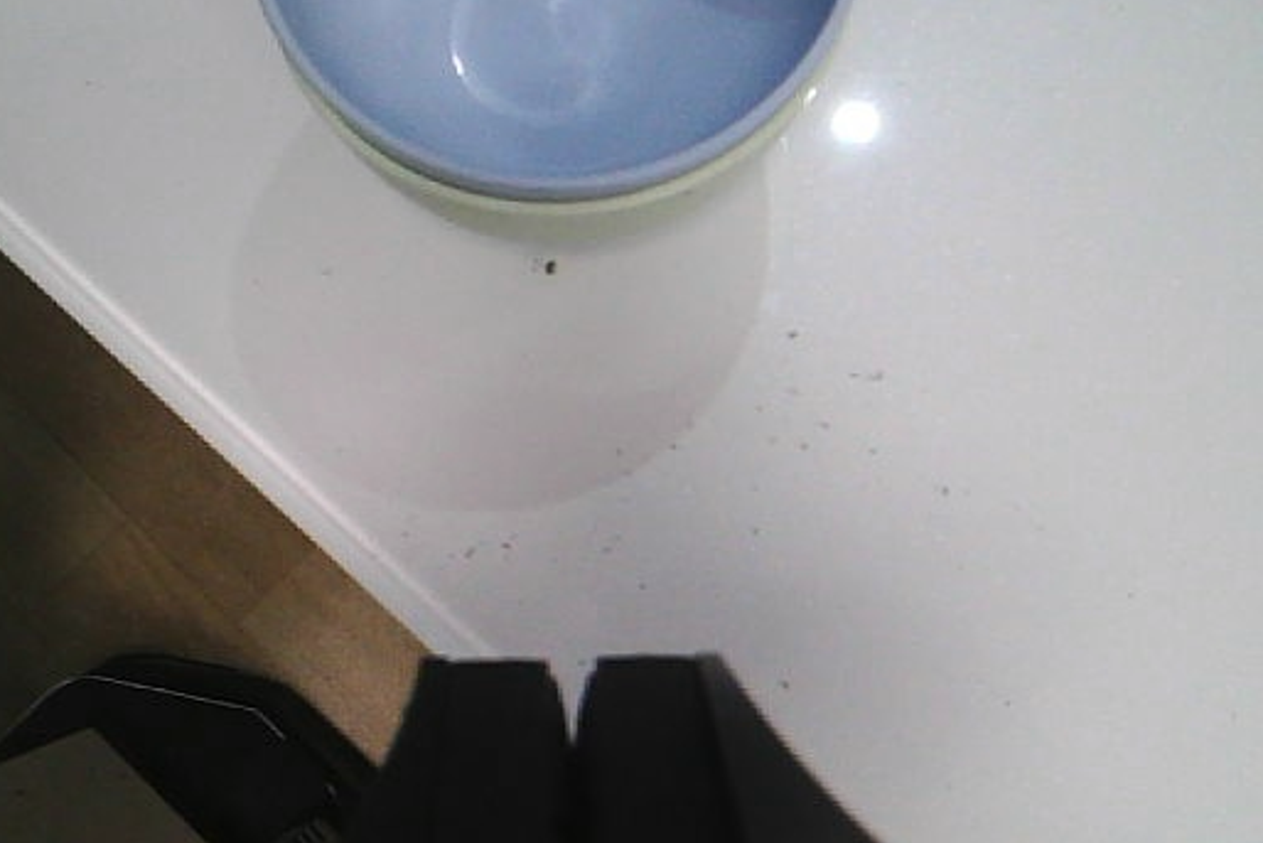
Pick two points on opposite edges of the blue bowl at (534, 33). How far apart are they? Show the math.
Physical size ≈ 12.2 cm
Edge pixels: (276, 31), (831, 31)
Size in pixels = 831 − 276 = 555 px
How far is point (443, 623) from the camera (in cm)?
29.6
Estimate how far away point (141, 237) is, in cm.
33.2
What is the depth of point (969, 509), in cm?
29.9
